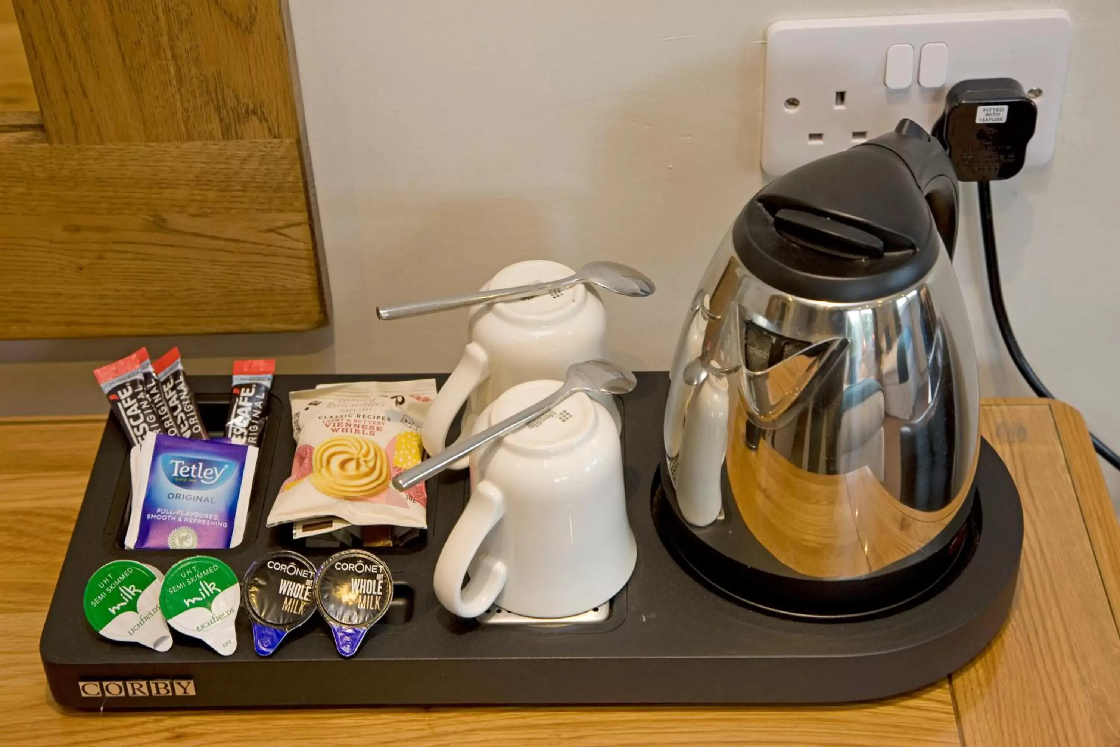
Which of these is bigger in the real scene: the second metal teaspoon at <584, 276> or the electric kettle? the electric kettle
Work out which of the second metal teaspoon at <584, 276> and the electric kettle is closer to the camera. the electric kettle
How far would I have to move to get from the black welcome tray at <524, 662> to the black kettle lid at <852, 221> in a straight line in cm? 22.9 centimeters
Jaw opening for the white ceramic mug at <540, 513> in cm? 9.6 centimeters
To pick up the biscuit packet, how wide is it across in cm? 7.9 centimeters
